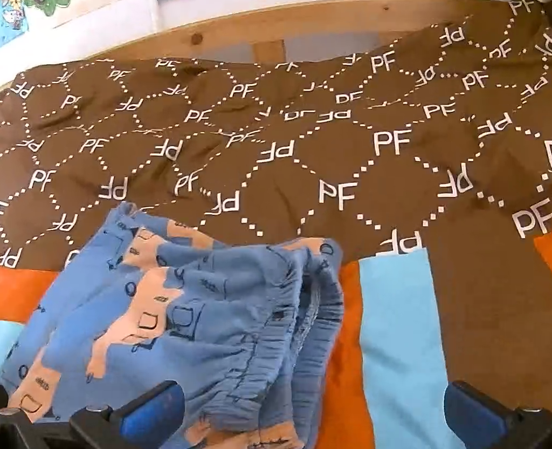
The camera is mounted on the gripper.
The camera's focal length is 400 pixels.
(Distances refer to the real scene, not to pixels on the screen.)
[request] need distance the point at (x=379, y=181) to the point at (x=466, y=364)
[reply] 18.3 cm
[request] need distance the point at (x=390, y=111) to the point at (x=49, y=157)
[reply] 39.7 cm
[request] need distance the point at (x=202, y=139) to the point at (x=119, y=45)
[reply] 39.8 cm
